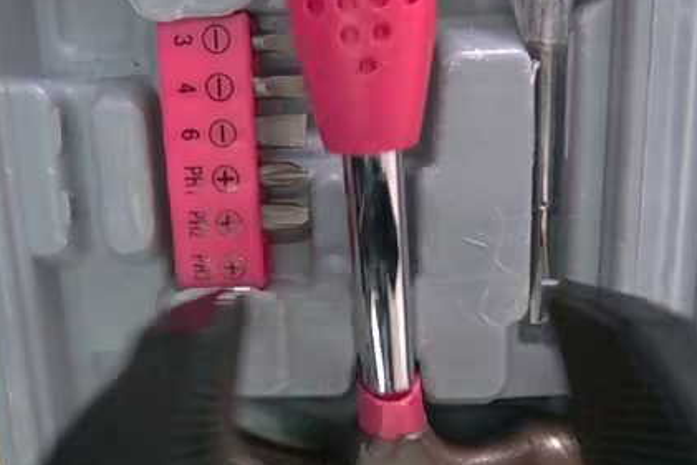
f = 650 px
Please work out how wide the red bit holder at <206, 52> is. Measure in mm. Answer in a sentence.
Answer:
To grasp the red bit holder at <206, 52>, the gripper must open about 16 mm.
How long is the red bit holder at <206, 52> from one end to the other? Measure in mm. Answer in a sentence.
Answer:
In real life, the red bit holder at <206, 52> is about 47 mm long.
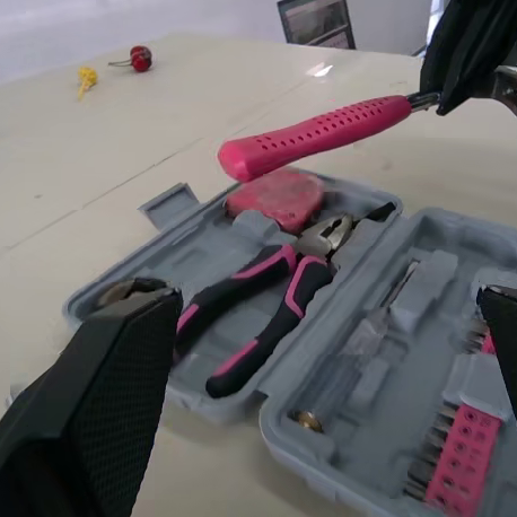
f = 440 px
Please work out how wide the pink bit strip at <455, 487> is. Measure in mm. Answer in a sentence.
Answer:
To grasp the pink bit strip at <455, 487>, the gripper must open about 17 mm.
